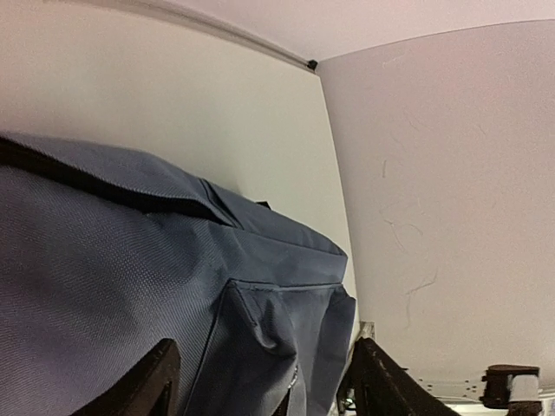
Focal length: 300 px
**How far off is point [351, 185] from point [138, 240] in cm? Tell me briefly.**
Estimated: 67.9 centimetres.

**Is the camera more than 50 centimetres away from point [316, 94]? Reply YES or NO.**
YES

**Please compute the straight-line distance between point [309, 281] and point [423, 356]. Report lengths in cm. Tell me briefly.**
Close to 76.8 centimetres.

